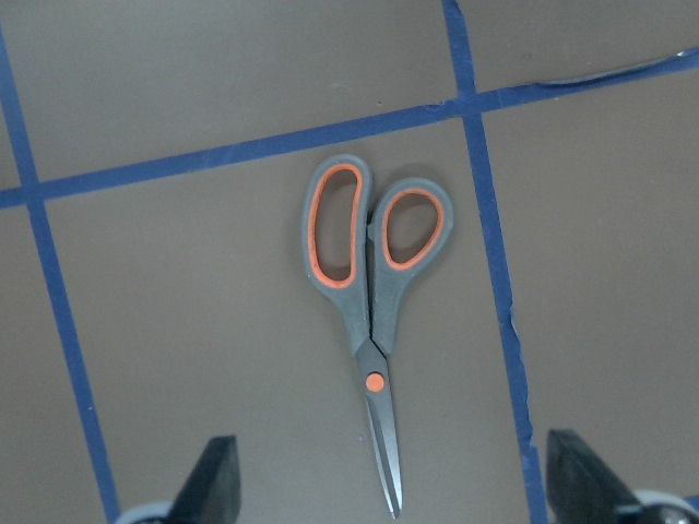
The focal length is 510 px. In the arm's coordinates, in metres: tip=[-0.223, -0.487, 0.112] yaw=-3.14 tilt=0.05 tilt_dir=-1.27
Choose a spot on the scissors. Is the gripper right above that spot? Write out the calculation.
Scissors: pixel (369, 324)
Spot straight below the gripper: (378, 358)
Offset right in the picture ≈ -0.005 m
Offset up in the picture ≈ 0.019 m
Picture right, in the arm's axes = (cos(yaw), sin(yaw)) = (cos(-3.14), sin(-3.14)) = (-1.000, -0.002)
Picture up, in the arm's axes = (-sin(yaw), cos(yaw)) = (0.002, -1.000)
Move = offset right × picture right + offset up × picture up = -0.005 × (-1.000, -0.002) + 0.019 × (0.002, -1.000) = (0.005, -0.019) m
Target = tip + move = (-0.223, -0.487) + (0.005, -0.019) = (-0.218, -0.506) m
Length of the move = √(0.005² + (-0.019)²) = 0.01965 m
Lined up (within 0.02 m)? 0.01965 < 0.02, so yes
